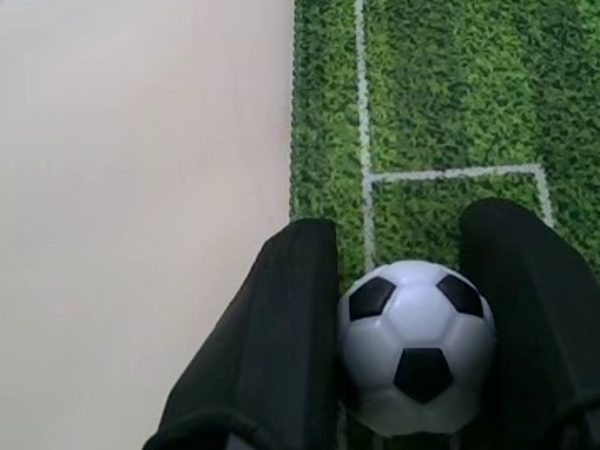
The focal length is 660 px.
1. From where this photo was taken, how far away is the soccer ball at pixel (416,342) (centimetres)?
7.5 centimetres.
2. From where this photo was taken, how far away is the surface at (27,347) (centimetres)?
10.8 centimetres.
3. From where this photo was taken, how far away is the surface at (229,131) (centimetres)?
12.1 centimetres.
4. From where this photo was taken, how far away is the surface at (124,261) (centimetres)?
11.3 centimetres.
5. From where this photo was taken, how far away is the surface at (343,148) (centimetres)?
11.3 centimetres.
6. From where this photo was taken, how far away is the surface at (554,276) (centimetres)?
7.2 centimetres.
